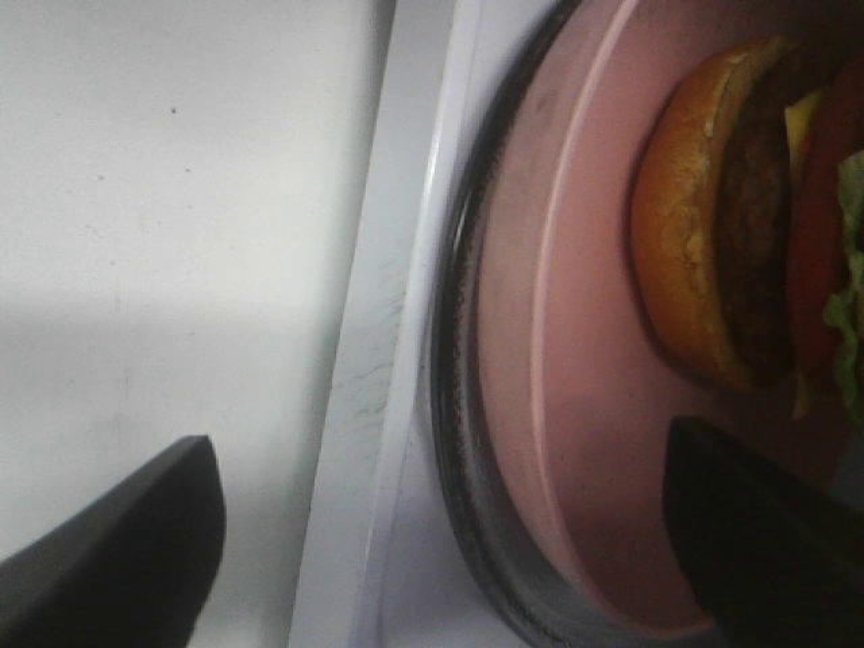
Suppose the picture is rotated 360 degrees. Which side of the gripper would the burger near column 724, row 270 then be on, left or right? Right
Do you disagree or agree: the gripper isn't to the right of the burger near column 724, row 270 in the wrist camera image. Agree
